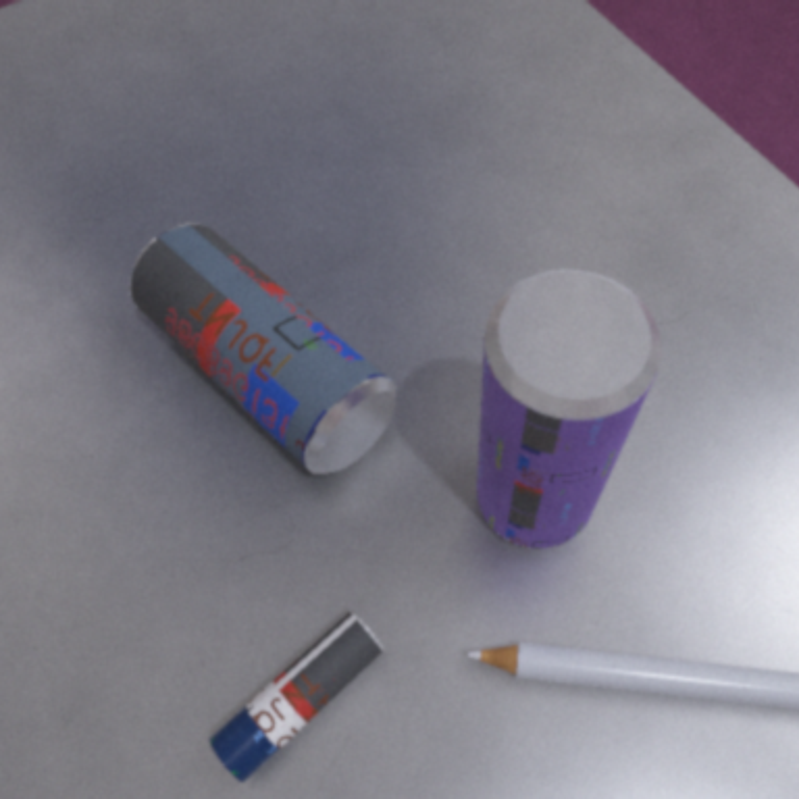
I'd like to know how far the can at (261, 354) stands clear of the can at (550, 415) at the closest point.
5 cm

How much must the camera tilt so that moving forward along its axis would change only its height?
28°

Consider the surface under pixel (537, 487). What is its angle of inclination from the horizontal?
90°

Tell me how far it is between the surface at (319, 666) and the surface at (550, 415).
14 cm

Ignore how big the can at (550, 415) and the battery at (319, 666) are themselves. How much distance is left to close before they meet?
7 cm

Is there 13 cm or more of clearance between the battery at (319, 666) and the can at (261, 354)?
No

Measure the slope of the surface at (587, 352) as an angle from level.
0°

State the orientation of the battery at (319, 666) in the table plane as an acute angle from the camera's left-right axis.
41°

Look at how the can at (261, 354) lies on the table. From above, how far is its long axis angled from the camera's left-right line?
45°

